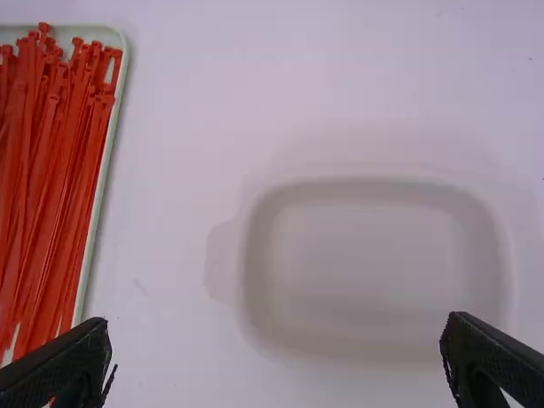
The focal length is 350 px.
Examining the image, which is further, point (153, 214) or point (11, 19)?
point (11, 19)

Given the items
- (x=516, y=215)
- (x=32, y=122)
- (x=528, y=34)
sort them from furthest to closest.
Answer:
(x=32, y=122), (x=528, y=34), (x=516, y=215)

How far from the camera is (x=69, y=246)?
12.63 inches

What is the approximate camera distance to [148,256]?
314mm

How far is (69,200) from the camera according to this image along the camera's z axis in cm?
32.9

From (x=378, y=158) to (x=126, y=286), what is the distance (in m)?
0.250

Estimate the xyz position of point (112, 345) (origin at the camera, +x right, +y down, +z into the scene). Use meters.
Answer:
(-0.141, 0.125, 0.305)

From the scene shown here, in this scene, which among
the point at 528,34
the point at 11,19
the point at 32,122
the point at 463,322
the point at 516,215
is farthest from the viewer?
the point at 11,19

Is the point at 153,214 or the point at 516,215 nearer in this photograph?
the point at 516,215

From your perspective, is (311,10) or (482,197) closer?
(482,197)

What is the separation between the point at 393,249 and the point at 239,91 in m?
0.199

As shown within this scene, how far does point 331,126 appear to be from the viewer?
1.016ft

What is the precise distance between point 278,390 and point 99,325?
0.228 m

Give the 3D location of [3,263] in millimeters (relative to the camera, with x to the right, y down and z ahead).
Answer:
(-252, 56, 326)

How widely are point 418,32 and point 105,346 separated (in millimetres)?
343

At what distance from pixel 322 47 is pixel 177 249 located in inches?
9.02

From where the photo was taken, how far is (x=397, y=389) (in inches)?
10.42

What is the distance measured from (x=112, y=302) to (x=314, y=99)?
0.258 metres

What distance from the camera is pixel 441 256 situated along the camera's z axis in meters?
0.275

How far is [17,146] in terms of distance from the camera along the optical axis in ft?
1.126

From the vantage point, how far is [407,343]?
10.53 inches

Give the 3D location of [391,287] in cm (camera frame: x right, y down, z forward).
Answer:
(9.6, 6.7, 27.6)

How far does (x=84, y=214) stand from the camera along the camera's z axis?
0.323m
